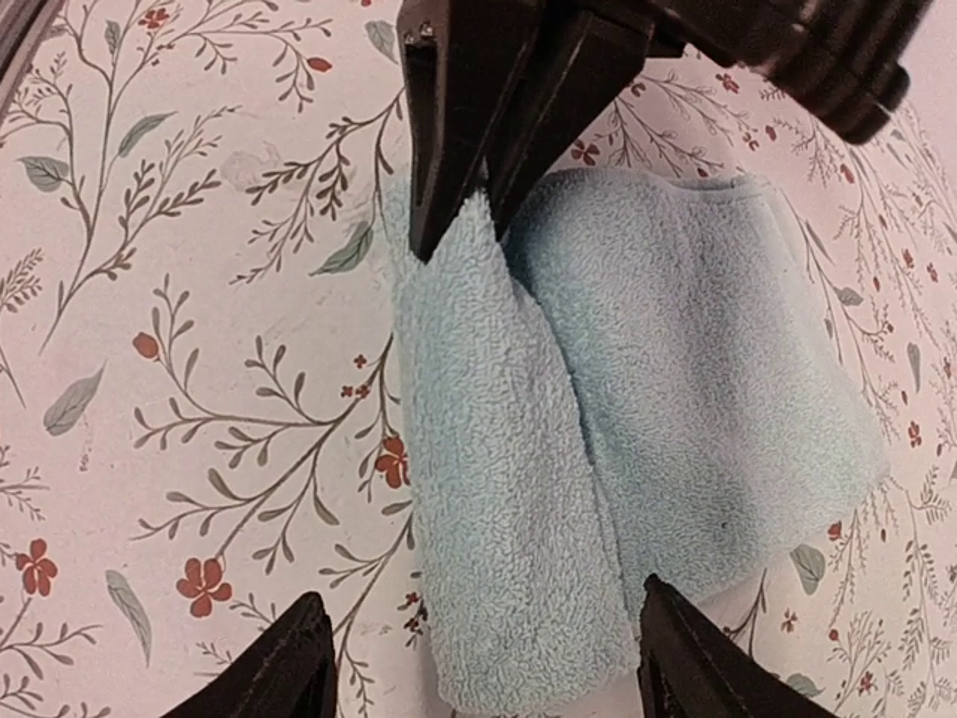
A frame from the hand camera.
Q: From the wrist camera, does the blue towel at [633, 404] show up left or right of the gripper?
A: My answer: right.
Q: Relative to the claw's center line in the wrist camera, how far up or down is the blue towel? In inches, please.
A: Move 0.3 inches up.
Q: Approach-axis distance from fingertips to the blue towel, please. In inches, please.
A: Estimated 2.8 inches.
